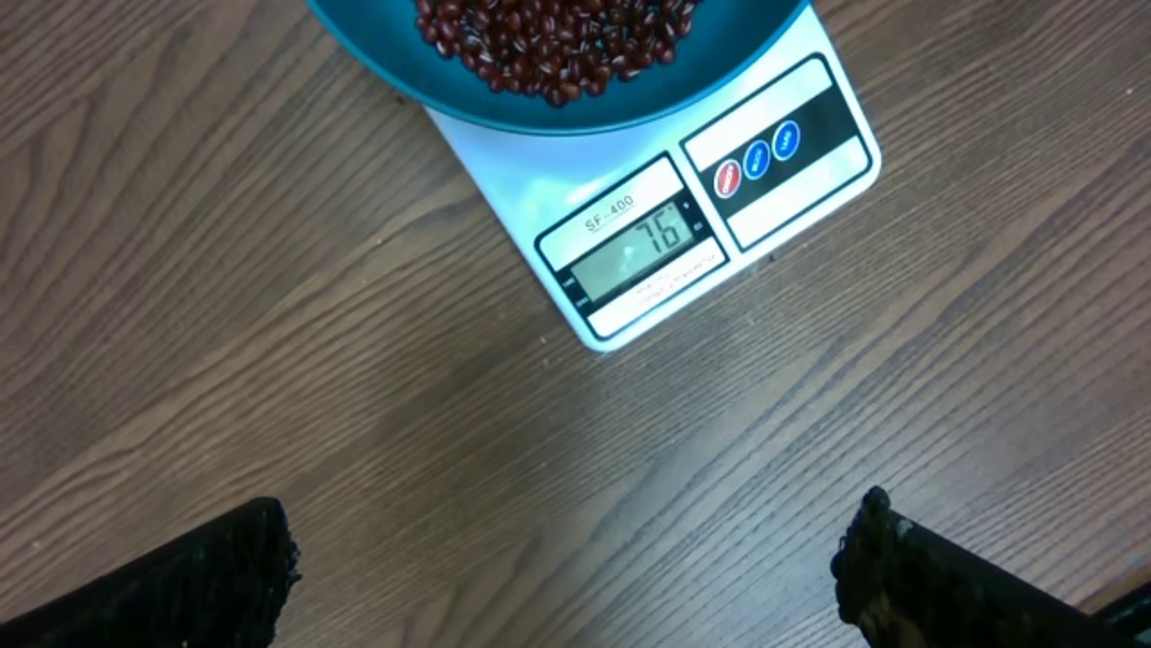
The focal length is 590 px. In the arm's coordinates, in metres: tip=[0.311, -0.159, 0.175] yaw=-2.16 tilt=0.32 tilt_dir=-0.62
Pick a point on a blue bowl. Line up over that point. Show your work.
Blue bowl: pixel (738, 27)
Going straight down, the gripper lands at: (572, 342)
Error right in the image ≈ 0.054 m
Error up in the image ≈ 0.118 m
Image right, in the arm's axes = (cos(yaw), sin(yaw)) = (cos(-2.16), sin(-2.16)) = (-0.556, -0.831)
Image up, in the arm's axes = (-sin(yaw), cos(yaw)) = (0.831, -0.556)
Move = error right × image right + error up × image up = 0.054 × (-0.556, -0.831) + 0.118 × (0.831, -0.556) = (0.068, -0.110) m
New position = tip + move = (0.311, -0.159) + (0.068, -0.110) = (0.379, -0.269) m
Length of the move = √(0.068² + (-0.110)²) = 0.129 m
Lined up already (within 0.02 m)? 0.129 ≥ 0.02, so no
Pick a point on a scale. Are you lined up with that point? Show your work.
Scale: pixel (644, 207)
Going straight down, the gripper lands at: (572, 342)
Error right in the image ≈ 0.030 m
Error up in the image ≈ 0.062 m
Image right, in the arm's axes = (cos(yaw), sin(yaw)) = (cos(-2.16), sin(-2.16)) = (-0.556, -0.831)
Image up, in the arm's axes = (-sin(yaw), cos(yaw)) = (0.831, -0.556)
Move = error right × image right + error up × image up = 0.030 × (-0.556, -0.831) + 0.062 × (0.831, -0.556) = (0.035, -0.059) m
New position = tip + move = (0.311, -0.159) + (0.035, -0.059) = (0.346, -0.218) m
Length of the move = √(0.035² + (-0.059)²) = 0.069 m
Lined up (within 0.02 m)? 0.069 ≥ 0.02, so no
